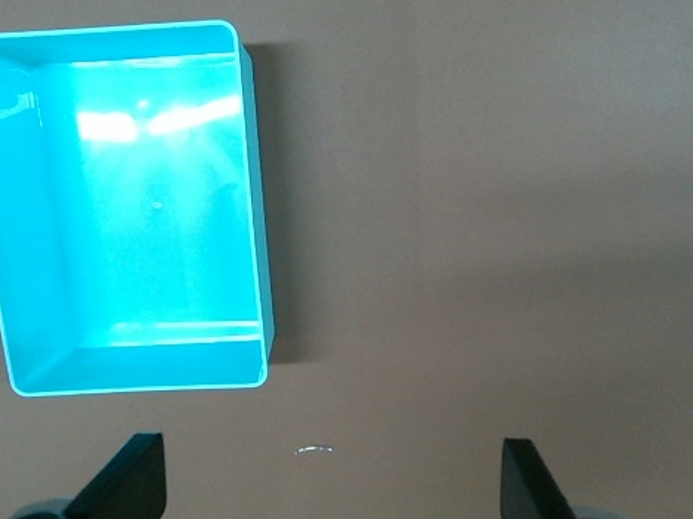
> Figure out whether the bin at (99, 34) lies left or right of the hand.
left
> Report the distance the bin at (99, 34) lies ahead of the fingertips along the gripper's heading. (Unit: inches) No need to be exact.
about 13 in
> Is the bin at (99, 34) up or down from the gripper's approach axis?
up
